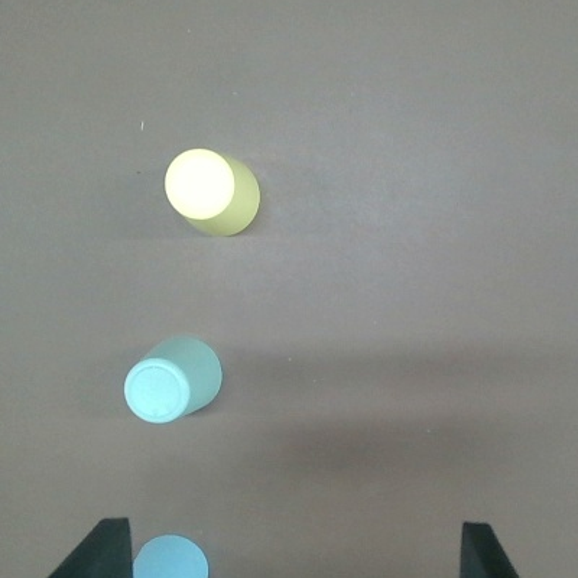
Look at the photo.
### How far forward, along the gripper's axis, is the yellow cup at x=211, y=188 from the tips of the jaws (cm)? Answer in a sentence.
Depth-wise, along the approach, the yellow cup at x=211, y=188 lies in front of the fingers by 30.3 centimetres.

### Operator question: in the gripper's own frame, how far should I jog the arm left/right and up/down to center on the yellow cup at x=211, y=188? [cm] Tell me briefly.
Shift 8.8 centimetres to the left and 14.1 centimetres up.

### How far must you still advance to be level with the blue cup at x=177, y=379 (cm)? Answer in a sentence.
For the fingertips to be even with the blue cup at x=177, y=379, the arm must advance 30.8 centimetres.

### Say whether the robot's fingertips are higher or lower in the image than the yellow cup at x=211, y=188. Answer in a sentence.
In the image, the robot's fingertips appear lower than the yellow cup at x=211, y=188.

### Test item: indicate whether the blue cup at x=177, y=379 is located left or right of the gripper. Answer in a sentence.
Measured against the claw, the blue cup at x=177, y=379 lies left.

